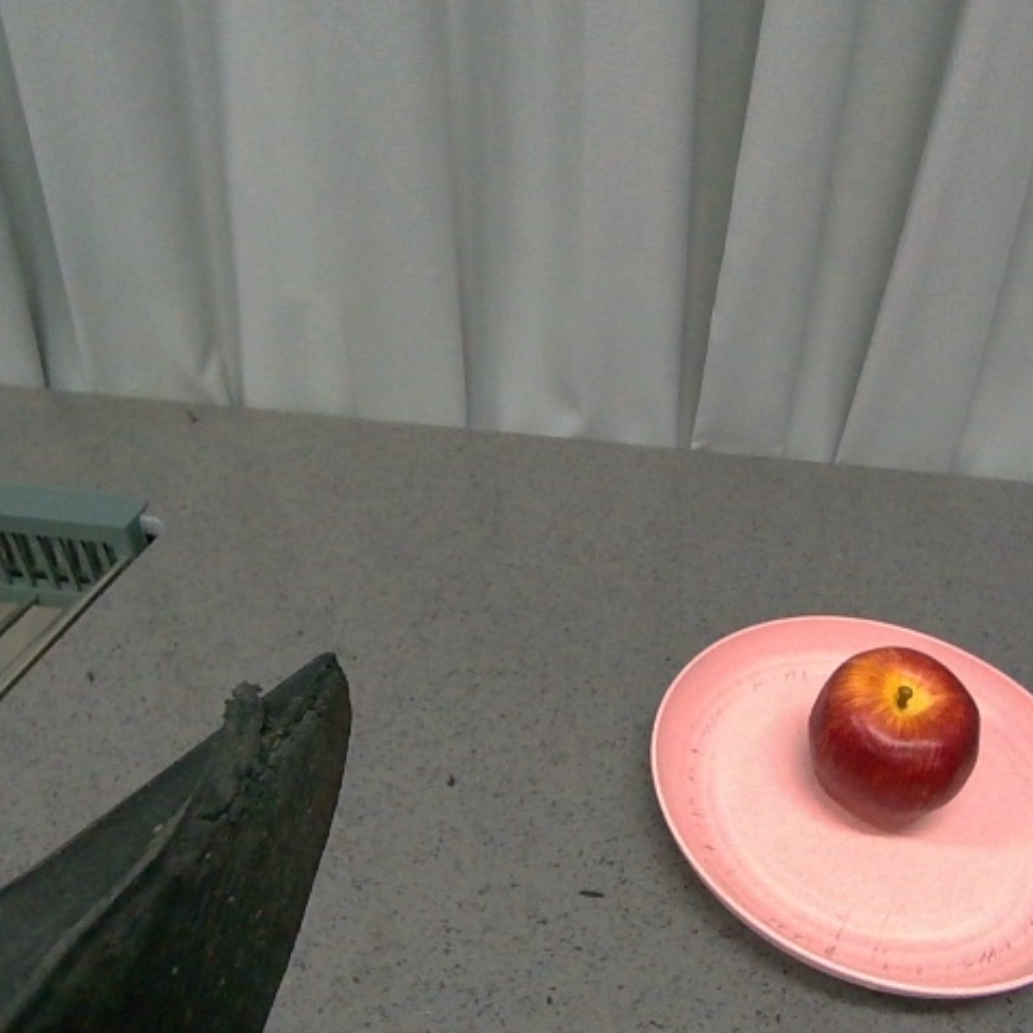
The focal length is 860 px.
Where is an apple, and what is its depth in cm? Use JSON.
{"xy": [896, 734], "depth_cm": 38.8}
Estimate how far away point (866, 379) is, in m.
0.688
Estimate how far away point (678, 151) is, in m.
0.621
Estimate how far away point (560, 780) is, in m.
0.443
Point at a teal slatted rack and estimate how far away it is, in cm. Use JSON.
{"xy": [20, 560], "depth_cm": 65.0}
